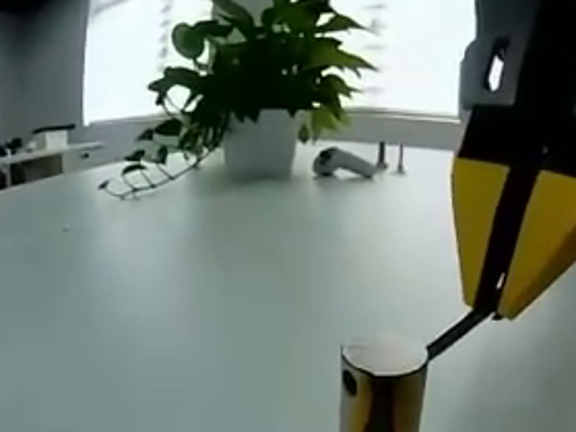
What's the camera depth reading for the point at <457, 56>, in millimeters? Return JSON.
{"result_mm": 2172}

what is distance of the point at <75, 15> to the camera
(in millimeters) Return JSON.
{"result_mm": 3835}

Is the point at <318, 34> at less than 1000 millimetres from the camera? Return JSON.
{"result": true}

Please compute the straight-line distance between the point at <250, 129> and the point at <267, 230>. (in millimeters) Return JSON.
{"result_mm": 363}

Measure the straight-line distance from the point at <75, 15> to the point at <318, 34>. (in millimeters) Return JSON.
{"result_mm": 4234}

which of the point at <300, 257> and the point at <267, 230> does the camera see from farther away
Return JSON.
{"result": "point at <267, 230>"}

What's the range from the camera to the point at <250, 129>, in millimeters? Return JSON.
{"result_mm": 770}

